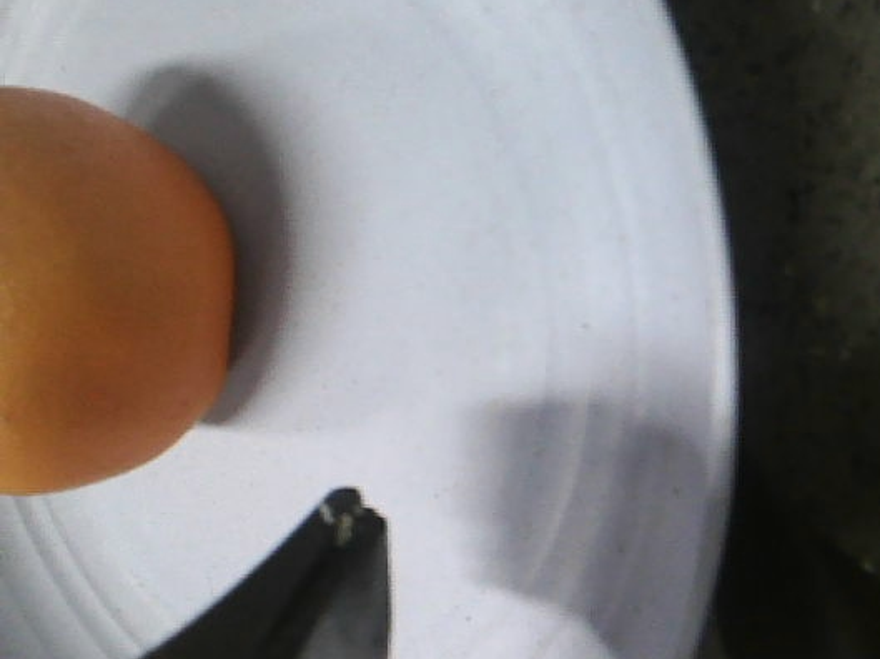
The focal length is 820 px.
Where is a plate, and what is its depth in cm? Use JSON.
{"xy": [444, 138], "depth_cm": 14.1}
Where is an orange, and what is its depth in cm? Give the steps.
Position in the image: (117, 248)
Edge pixels: (117, 118), (117, 471)
Size in the image = 471 - 118 = 353 px
Real size: about 6.3 cm
Distance = focal length * real size / size in the image = 820 * 6.3 / 353 = 14.6 cm
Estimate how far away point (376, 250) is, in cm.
15.1
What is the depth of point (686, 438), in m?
0.11
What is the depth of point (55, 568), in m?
0.21
